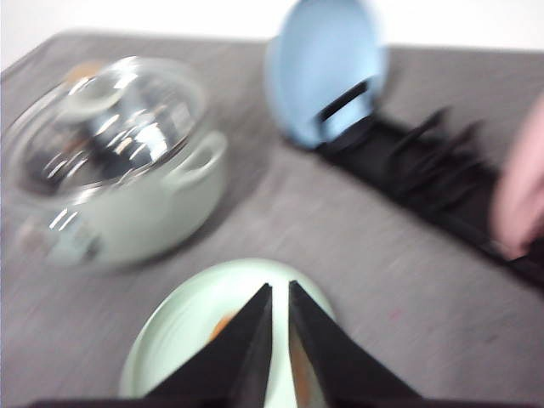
Input: What's farther from the viewpoint: the surface at (224, 74) or the surface at (146, 127)?
1. the surface at (224, 74)
2. the surface at (146, 127)
Output: 1. the surface at (224, 74)
Input: How far does the surface at (169, 298) lie from the point of view of this shot?
1. 16.2in
2. 32.6in
Output: 1. 16.2in
Input: How far away from the viewer does the surface at (138, 389) sit?
1. 7.6in
2. 2.1in
3. 4.0in
4. 14.3in
Output: 4. 14.3in
Input: whats closer to the camera the surface at (234, 53) or the surface at (136, 330)
1. the surface at (234, 53)
2. the surface at (136, 330)
Output: 2. the surface at (136, 330)
